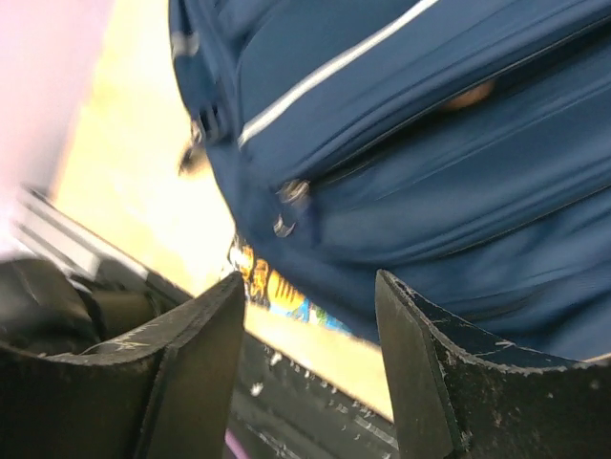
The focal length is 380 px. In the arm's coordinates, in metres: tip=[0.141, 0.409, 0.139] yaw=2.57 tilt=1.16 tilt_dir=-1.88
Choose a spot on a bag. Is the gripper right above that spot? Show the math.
Bag: pixel (348, 179)
Where the gripper would land: (362, 288)
Gap right in the picture ~ 0.004 m
Gap up in the picture ~ 0.051 m
Picture right, in the arm's axes = (cos(yaw), sin(yaw)) = (cos(2.57), sin(2.57)) = (-0.841, 0.541)
Picture up, in the arm's axes = (-sin(yaw), cos(yaw)) = (-0.541, -0.841)
Move = gap right * picture right + gap up * picture up = 0.004 * (-0.841, 0.541) + 0.051 * (-0.541, -0.841) = (-0.031, -0.041) m
New position = tip + move = (0.141, 0.409) + (-0.031, -0.041) = (0.110, 0.368) m
Distance to move = sqrt((-0.031)**2 + (-0.041)**2) = 0.051 m
Lined up (within 0.02 m)? 0.051 >= 0.02, so no
